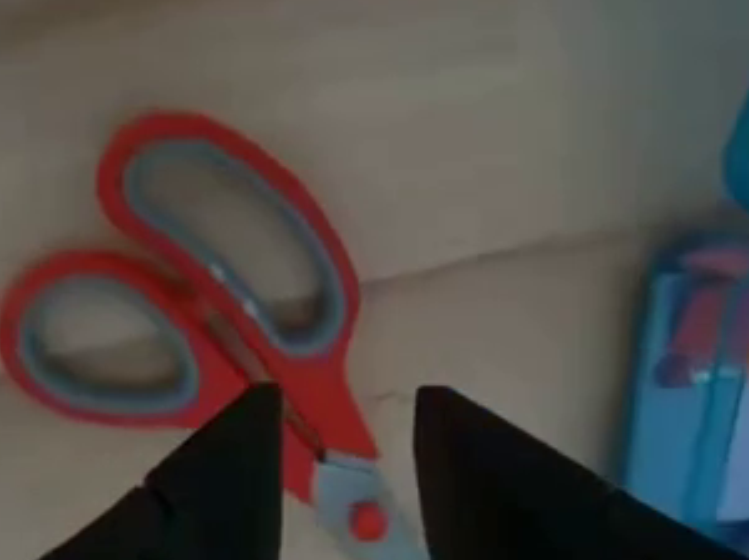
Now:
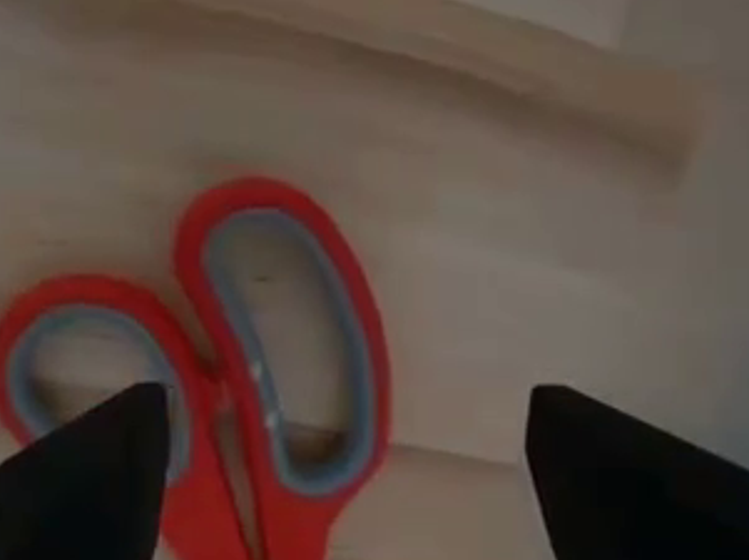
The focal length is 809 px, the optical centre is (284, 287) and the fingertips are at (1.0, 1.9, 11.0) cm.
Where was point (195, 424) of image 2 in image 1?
[189, 334]
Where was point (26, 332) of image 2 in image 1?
[21, 326]
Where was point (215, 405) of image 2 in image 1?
[199, 315]
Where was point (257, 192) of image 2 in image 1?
[148, 129]
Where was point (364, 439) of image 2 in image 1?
[337, 295]
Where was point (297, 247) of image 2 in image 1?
[207, 161]
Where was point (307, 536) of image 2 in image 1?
[328, 387]
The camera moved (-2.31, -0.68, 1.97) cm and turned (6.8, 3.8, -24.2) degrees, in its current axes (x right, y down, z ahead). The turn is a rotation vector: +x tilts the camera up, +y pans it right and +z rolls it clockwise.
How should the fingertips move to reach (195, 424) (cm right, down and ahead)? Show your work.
Same point in image 1: (189, 334)
Lens distortion: small
With the camera's turn undone = (189, 334) rotated by (-6.8, -3.8, 24.2) degrees = (103, 374)
Disparity in x = 103 - 195 = -92 px
Pixels from centre = 103 - 284 = -181 px
Depth = (focal length * move right - pixels from centre * move ahead) / disparity = (809 * (-2.31) - (-181) * 1.97) / (-92) = (-1868.79 - (-356.57)) / (-92) = -1512.22 / (-92) = 16.4 cm
Right of the camera = (x - centre x) * depth / focal length = (195 - 284) * 16.4 / 809 = -1.8 cm
Down from the camera = (y - centre y) * depth / focal length = (424 - 287) * 16.4 / 809 = 2.8 cm
From the fingertips = (right, down, depth) - fingertips = (-1.8, 2.8, 16.4) - (1.0, 1.9, 11.0) = (-2.8, 0.9, 5.4) cm
Would closing now pinch that exact spot? no
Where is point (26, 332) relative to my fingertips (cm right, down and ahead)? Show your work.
Same point in image 1: (21, 326)
Lens distortion: small
With the camera's turn undone = (21, 326) rotated by (-6.8, -3.8, 24.2) degrees = (-52, 296)
Disparity in x = -52 - 26 = -78 px
Pixels from centre = -52 - 284 = -336 px
Depth = (focal length * move right - pixels from centre * move ahead) / disparity = (809 * (-2.31) - (-336) * 1.97) / (-78) = (-1868.79 - (-661.92)) / (-78) = -1206.87 / (-78) = 15.5 cm
Right of the camera = (x - centre x) * depth / focal length = (26 - 284) * 15.5 / 809 = -4.9 cm
Down from the camera = (y - centre y) * depth / focal length = (332 - 287) * 15.5 / 809 = 0.9 cm
From the fingertips = (right, down, depth) - fingertips = (-4.9, 0.9, 15.5) - (1.0, 1.9, 11.0) = (-5.9, -1.0, 4.5) cm
Would closing now pinch that exact spot? no
